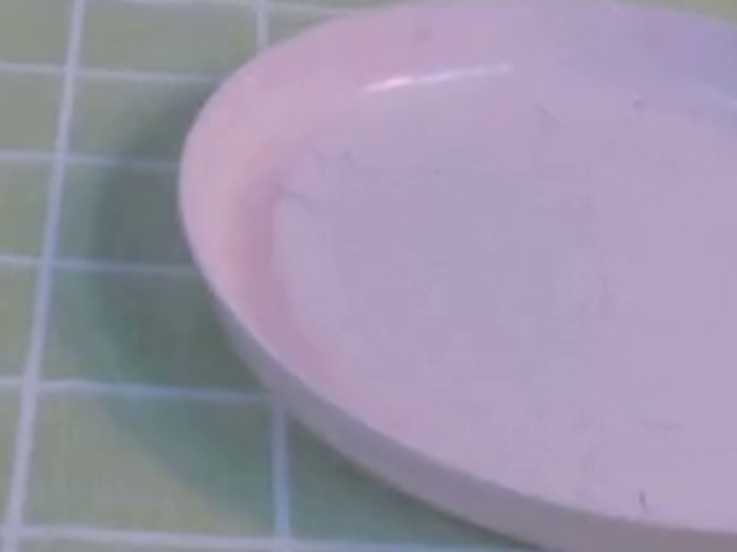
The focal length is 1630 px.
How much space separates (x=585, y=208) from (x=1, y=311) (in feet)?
0.45

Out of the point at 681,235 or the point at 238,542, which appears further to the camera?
the point at 681,235

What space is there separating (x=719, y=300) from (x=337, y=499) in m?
0.11

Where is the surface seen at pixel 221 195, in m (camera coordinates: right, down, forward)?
(-0.032, -0.017, 0.353)

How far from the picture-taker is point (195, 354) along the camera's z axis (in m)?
0.33

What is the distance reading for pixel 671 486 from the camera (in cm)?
31.4

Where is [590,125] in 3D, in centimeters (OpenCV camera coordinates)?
(5.4, -3.7, 41.4)

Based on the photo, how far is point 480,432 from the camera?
1.043ft

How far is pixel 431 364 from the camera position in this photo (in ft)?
1.09

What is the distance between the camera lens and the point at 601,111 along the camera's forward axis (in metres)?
0.42

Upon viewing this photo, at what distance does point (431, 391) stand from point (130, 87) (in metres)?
0.13

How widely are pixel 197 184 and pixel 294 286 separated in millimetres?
30

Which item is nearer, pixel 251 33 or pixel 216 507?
pixel 216 507

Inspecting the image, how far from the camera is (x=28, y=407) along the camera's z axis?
1.014 ft

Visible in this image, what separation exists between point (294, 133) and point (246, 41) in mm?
57

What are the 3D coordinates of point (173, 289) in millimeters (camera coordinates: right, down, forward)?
(-41, 3, 345)

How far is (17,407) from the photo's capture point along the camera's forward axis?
1.012ft

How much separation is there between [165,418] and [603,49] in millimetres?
170

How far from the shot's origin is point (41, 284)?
0.34 m

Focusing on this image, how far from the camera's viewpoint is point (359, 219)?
36.9cm
